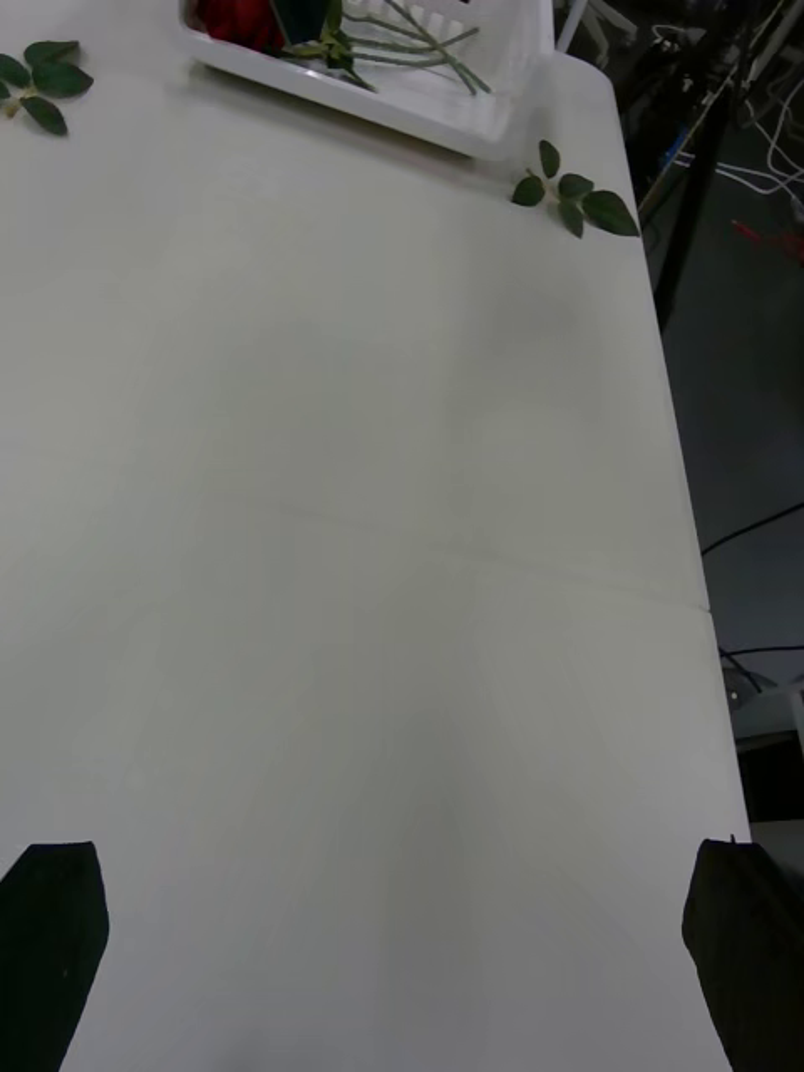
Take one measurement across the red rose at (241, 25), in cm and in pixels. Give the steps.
Real size ≈ 7.1 cm
Edges: (205, 25), (278, 25)
Apparent size = 278 - 205 = 73 px
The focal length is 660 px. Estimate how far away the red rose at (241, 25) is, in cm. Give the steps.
Distance = focal length * real size / apparent size = 660 * 7.1 / 73 = 64.2 cm
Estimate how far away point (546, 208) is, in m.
0.69
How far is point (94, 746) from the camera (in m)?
0.32
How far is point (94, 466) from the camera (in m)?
0.39
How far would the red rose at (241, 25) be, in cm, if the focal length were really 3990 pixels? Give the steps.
Distance = focal length * real size / apparent size = 3990 * 7.1 / 73 = 388.1 cm
